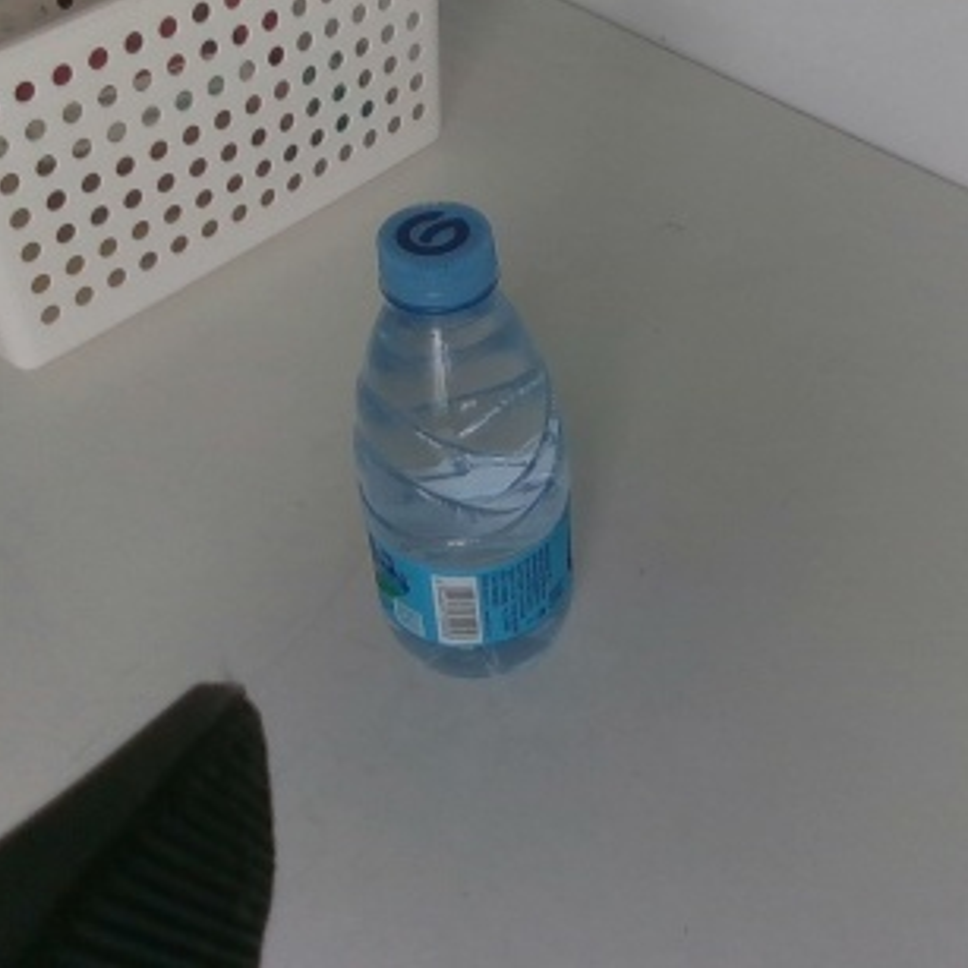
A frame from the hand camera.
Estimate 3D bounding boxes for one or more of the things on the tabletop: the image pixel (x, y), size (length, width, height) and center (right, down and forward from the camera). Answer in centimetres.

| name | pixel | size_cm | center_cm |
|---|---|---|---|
| clear plastic water bottle | [458, 433] | [5.5, 4.6, 15.9] | [-0.7, 0.0, 42.9] |

